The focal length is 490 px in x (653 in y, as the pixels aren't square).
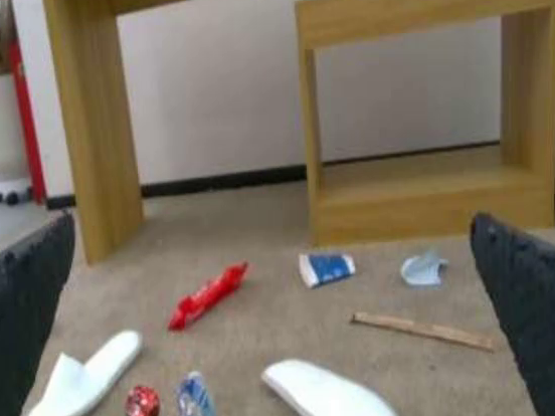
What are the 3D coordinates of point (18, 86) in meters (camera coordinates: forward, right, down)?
(2.215, -1.235, -0.433)

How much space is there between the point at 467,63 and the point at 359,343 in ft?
3.907

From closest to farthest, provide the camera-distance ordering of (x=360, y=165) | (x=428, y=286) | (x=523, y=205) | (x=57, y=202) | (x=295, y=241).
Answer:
(x=428, y=286)
(x=523, y=205)
(x=295, y=241)
(x=360, y=165)
(x=57, y=202)

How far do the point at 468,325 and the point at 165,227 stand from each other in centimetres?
107.3

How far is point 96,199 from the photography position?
146.9 centimetres

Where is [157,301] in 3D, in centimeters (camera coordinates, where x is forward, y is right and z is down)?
(115.6, -29.6, 17.3)

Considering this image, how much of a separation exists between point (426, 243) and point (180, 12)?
4.014ft

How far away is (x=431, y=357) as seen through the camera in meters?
0.832

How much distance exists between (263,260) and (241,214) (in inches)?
16.13

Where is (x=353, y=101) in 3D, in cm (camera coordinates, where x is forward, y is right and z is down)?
(188.4, 28.1, -29.9)

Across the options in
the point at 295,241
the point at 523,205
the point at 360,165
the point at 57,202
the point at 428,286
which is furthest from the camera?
the point at 57,202

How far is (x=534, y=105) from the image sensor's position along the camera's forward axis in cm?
126.5

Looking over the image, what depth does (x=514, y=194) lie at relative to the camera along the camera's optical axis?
122.8 cm

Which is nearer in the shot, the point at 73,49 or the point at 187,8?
the point at 73,49

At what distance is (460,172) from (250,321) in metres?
0.708

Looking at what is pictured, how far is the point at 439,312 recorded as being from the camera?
95.9 cm

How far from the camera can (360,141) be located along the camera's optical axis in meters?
1.902

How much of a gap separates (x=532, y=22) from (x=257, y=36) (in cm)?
97.3

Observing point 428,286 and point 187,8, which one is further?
point 187,8

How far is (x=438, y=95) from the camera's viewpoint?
1831mm

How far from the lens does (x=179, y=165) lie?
2036 mm

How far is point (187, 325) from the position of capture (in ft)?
3.387

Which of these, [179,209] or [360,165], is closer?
[360,165]
